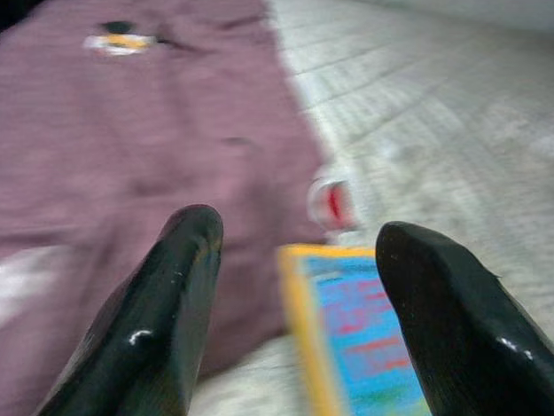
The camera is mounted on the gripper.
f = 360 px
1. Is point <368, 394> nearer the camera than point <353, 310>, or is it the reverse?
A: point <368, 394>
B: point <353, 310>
A
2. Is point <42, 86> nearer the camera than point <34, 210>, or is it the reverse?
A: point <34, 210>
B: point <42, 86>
A
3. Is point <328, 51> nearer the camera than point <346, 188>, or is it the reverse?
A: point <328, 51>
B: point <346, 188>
B
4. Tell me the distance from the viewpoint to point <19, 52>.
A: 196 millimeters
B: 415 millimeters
B
